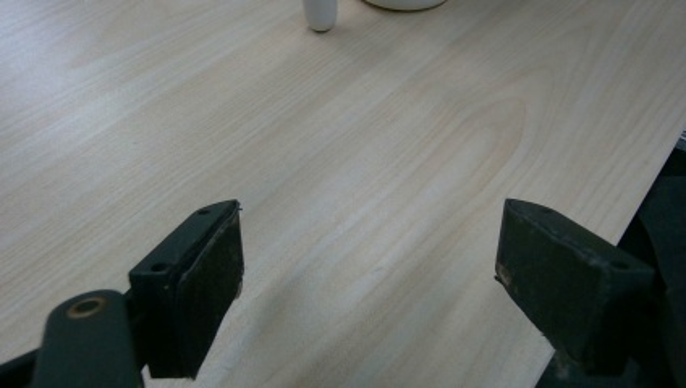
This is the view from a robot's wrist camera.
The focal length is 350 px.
Is point <528, 243> nearer the camera than point <660, 23>, or is it the reverse?
[A] point <660, 23>
[B] point <528, 243>
B
Is point <169, 340> located more distant from the camera compared to point <122, 123>?
[A] No
[B] Yes
A
For point <316, 280> and point <172, 105>, which is farther from the camera?
[A] point <316, 280>
[B] point <172, 105>
B
How far is point <474, 322> from me, looking through this camera?
[A] 25.2 cm
[B] 11.6 cm
[C] 17.1 cm
[D] 7.9 cm
B
Measure the straight-line distance from point <169, 340> to point <172, 105>.
[A] 9.4 cm
[B] 6.7 cm
[C] 4.7 cm
[D] 13.3 cm
D
How far apart are point <316, 280> and point <474, 322> in real space, point to point?
[A] 8.4 cm
[B] 3.6 cm
[C] 5.5 cm
C
distance from point <528, 243> to point <660, 23>?
[A] 11.4 cm
[B] 20.5 cm
[C] 3.5 cm
[D] 6.3 cm
B
